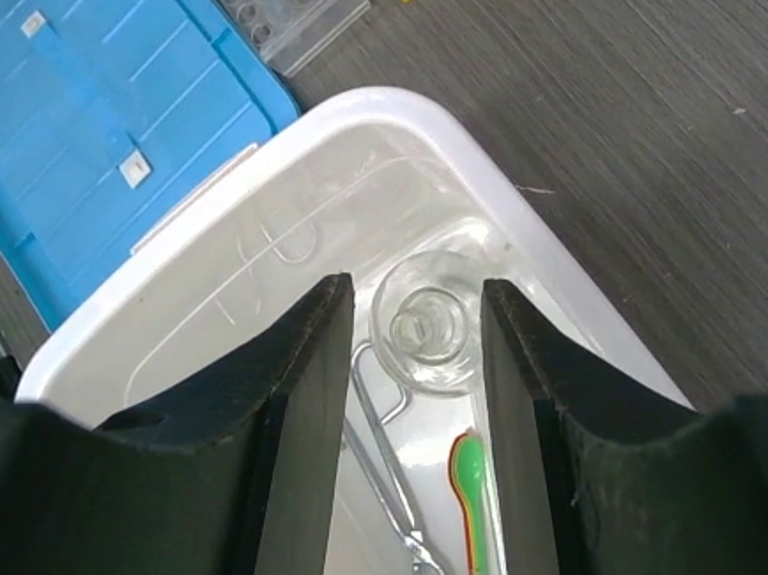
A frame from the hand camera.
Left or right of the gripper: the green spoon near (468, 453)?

right

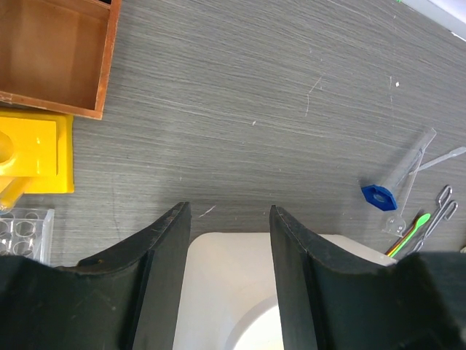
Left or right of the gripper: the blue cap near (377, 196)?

right

